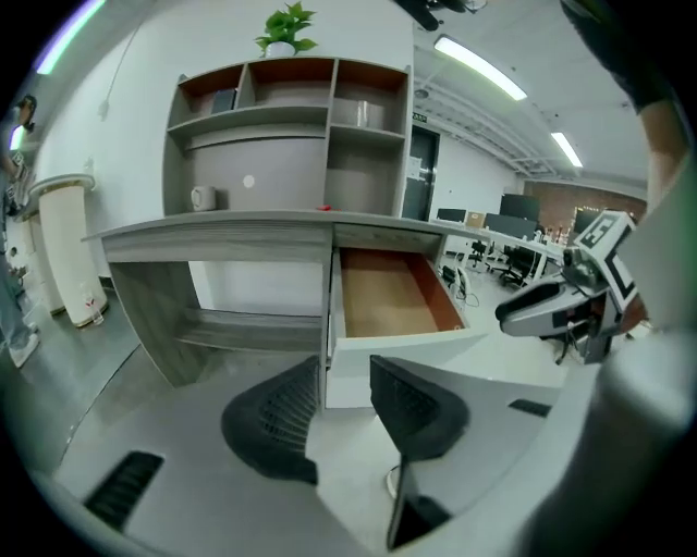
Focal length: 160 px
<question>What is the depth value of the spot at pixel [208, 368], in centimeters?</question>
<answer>59.9 cm</answer>
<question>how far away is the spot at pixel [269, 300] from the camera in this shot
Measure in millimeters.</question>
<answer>708 mm</answer>
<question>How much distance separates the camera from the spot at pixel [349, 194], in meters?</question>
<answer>0.592 m</answer>
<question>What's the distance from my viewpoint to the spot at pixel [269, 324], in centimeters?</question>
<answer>57.7 cm</answer>
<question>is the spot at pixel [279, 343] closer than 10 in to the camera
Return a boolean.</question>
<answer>False</answer>
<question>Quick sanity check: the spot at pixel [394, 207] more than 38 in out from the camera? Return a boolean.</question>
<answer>False</answer>
